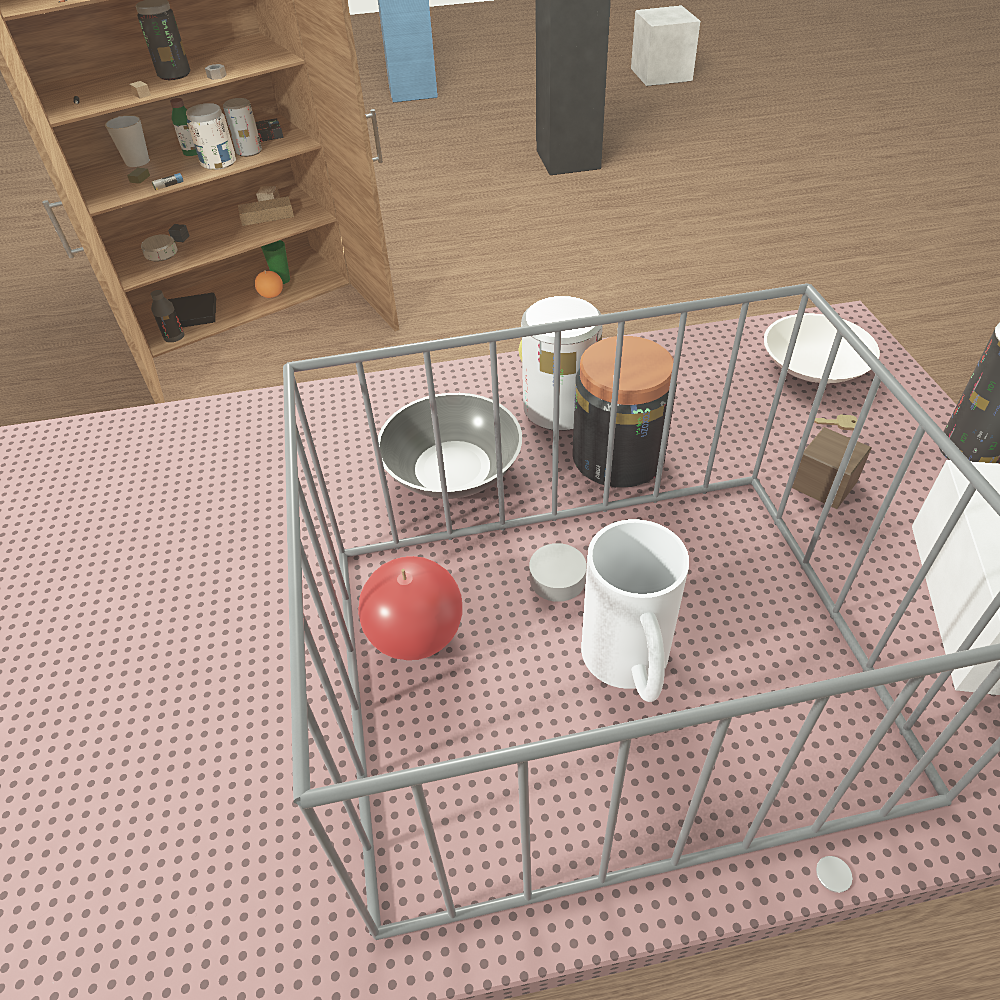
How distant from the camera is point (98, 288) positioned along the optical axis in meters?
2.377

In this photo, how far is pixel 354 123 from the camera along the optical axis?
5.864ft

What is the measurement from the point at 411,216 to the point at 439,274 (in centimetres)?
38.7

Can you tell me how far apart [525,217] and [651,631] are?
231.8cm

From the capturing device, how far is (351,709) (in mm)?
565

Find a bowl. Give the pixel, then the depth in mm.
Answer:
[458, 442], 757 mm

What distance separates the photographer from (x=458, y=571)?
0.655 m

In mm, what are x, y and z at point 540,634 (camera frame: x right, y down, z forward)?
(32, 105, 609)

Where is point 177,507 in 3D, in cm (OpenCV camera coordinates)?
(-29.6, 0.7, 71.8)

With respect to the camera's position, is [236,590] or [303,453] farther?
[236,590]

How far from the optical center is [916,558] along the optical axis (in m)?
0.645

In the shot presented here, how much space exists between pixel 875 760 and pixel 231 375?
6.134ft

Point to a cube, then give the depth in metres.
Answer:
(826, 466), 0.664 metres

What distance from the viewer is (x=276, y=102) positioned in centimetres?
217.6

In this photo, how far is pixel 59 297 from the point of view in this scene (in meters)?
2.350

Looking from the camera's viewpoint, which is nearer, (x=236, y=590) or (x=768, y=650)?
(x=768, y=650)

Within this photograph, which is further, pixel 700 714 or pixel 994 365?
pixel 994 365

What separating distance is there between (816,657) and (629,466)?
216mm

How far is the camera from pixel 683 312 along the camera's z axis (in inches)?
21.80
